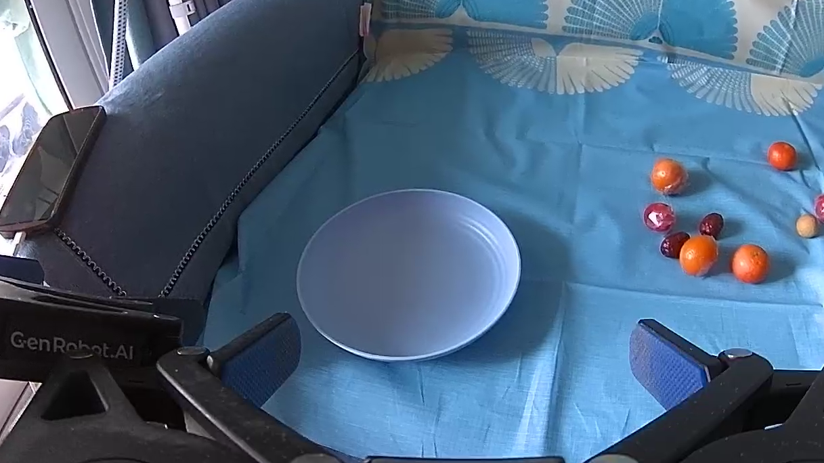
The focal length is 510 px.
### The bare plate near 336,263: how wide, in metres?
0.195 metres

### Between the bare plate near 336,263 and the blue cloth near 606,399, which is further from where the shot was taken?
The bare plate

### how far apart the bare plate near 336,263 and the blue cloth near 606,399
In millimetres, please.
263 millimetres

